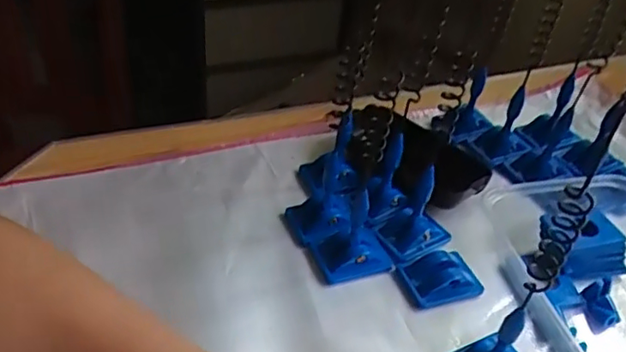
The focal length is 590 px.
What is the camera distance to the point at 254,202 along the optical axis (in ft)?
1.355

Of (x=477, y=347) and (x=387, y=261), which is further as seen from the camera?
(x=387, y=261)

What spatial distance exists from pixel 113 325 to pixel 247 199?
0.180m

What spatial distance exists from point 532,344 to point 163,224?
0.240m

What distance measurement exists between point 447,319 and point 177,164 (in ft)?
0.727

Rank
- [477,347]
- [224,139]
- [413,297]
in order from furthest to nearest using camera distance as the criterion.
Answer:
[224,139]
[413,297]
[477,347]

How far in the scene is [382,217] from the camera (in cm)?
41.2

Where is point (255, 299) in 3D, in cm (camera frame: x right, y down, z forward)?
(-3.4, 7.4, 34.8)

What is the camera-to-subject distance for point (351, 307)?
35.7cm

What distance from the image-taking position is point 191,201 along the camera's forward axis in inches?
16.05

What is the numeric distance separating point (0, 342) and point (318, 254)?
0.193 meters

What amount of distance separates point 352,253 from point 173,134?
19.1 centimetres

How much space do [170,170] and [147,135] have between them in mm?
56

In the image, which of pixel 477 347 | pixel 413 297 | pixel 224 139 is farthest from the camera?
pixel 224 139

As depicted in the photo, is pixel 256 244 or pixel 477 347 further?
pixel 256 244

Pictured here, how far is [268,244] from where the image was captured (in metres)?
0.382

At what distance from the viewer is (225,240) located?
0.381 meters

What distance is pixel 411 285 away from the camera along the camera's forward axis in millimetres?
368

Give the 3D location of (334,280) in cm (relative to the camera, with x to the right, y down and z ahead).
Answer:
(1.3, 6.6, 37.0)

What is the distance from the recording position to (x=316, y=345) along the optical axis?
33.4 cm

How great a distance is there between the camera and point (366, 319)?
351 millimetres

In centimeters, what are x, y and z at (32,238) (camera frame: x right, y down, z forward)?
(-13.7, 3.0, 27.6)

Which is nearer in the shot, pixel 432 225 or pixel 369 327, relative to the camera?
pixel 369 327
